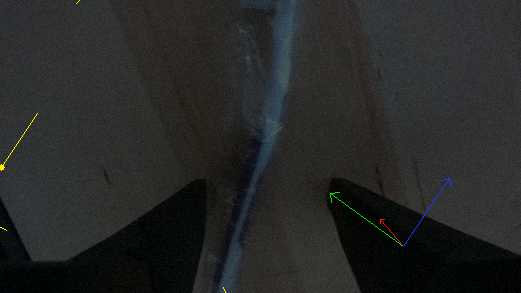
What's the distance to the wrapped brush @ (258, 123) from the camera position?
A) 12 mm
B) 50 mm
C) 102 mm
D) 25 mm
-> C) 102 mm
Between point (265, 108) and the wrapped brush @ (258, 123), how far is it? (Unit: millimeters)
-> 5 mm
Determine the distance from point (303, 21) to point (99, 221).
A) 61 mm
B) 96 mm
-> B) 96 mm
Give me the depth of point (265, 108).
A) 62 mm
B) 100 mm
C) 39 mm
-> B) 100 mm
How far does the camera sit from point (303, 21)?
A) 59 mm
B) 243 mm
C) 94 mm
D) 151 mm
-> C) 94 mm
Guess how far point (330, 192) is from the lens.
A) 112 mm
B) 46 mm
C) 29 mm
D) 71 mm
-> A) 112 mm
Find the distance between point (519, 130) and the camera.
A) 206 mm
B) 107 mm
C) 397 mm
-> B) 107 mm
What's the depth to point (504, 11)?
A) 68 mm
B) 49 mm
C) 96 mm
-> C) 96 mm
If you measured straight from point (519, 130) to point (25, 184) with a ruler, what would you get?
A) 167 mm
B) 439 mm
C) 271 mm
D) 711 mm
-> A) 167 mm
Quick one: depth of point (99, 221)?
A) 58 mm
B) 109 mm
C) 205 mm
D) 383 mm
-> B) 109 mm
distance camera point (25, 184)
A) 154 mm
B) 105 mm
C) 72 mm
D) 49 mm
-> B) 105 mm
